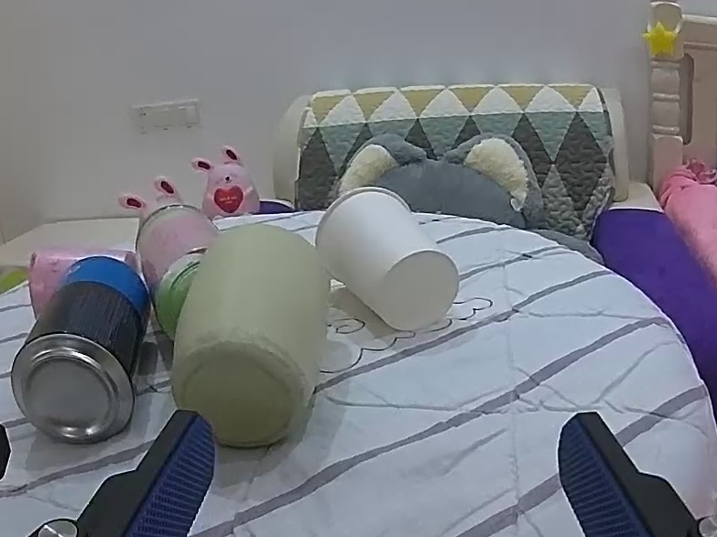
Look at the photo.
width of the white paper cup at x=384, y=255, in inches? 2.3 in
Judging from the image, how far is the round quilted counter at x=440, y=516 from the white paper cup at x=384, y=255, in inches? 6.5 in
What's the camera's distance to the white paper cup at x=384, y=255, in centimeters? 32.4 cm
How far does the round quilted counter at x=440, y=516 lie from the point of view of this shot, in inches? 7.6 in
